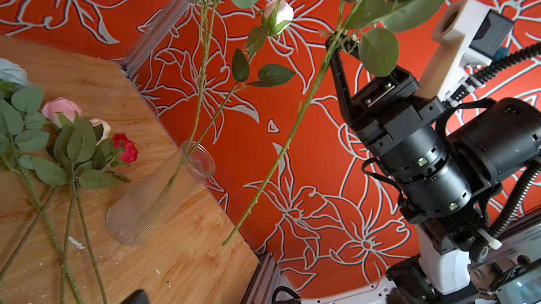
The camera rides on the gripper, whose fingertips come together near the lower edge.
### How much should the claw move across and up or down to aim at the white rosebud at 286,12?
4.1 centimeters to the right; 11.7 centimeters up

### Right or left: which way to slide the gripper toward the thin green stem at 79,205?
left

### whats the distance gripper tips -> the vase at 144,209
37.7 centimeters

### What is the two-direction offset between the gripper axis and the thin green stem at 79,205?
30.4 centimeters to the left; 15.0 centimeters down

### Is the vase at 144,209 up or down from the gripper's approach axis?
down

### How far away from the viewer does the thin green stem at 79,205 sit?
39.8 centimeters

